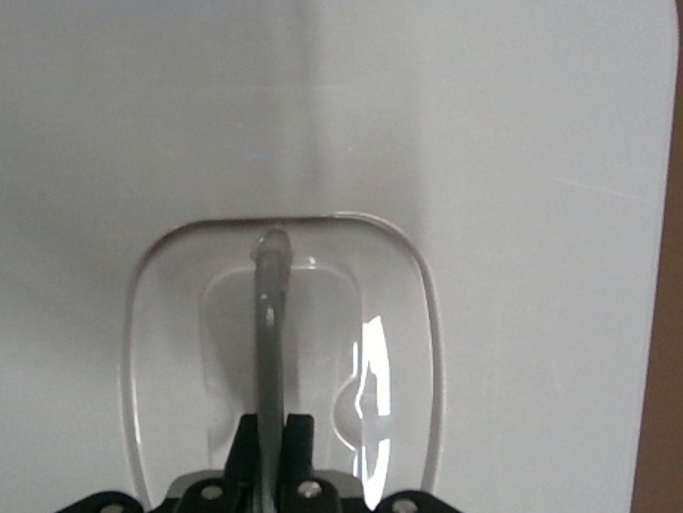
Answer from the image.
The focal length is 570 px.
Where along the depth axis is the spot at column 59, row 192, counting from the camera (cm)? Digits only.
18.5
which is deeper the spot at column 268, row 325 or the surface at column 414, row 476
surface at column 414, row 476
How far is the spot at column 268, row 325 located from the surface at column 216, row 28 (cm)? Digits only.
9.6
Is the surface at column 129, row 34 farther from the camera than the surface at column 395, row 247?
no
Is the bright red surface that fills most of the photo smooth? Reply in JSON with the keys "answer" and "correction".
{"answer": "yes", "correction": "The surface looks smooth, but it is whitish-grey, not bright red."}
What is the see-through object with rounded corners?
It looks like a clear plastic container or cover with a raised rim.
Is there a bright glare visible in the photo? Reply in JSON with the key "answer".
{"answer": "yes"}
